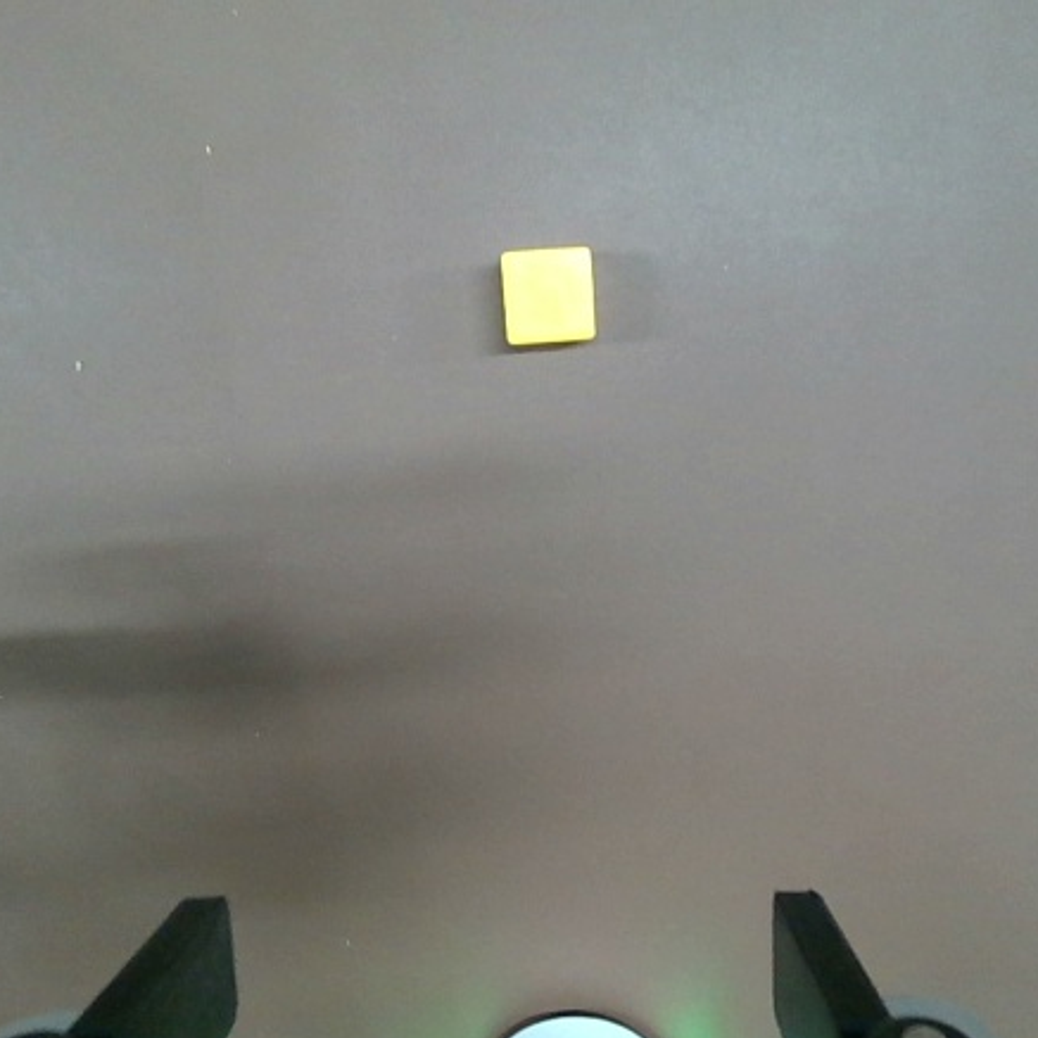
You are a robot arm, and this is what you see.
> Give me the width of the block at (547, 295), please.
Looks like 0.052 m.
